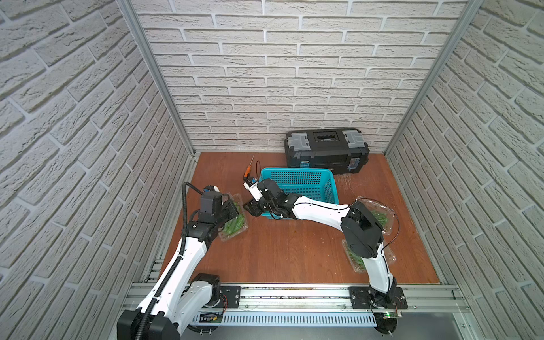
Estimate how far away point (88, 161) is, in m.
0.580
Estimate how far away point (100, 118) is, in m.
0.618
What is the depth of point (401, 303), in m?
0.743
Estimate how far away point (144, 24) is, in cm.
77.2
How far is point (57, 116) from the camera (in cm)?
49.8
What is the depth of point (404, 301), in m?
0.751
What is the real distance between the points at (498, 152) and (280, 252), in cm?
81.2
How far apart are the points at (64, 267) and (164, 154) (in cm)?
56.8
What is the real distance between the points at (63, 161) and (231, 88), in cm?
66.3
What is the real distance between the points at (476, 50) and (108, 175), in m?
1.301
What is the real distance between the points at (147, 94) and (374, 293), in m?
1.140
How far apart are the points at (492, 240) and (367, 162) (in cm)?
53.8
